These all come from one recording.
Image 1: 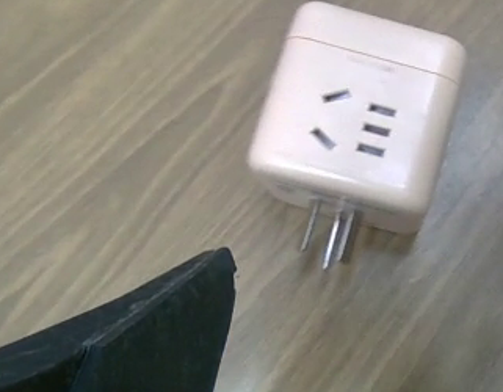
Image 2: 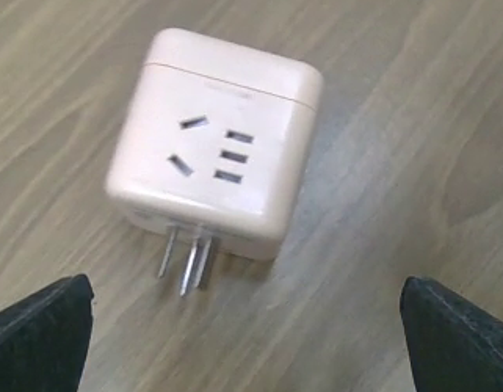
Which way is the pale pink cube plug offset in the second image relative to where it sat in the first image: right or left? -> left
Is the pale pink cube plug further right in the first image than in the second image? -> yes
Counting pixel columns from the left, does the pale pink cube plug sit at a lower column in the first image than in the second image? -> no
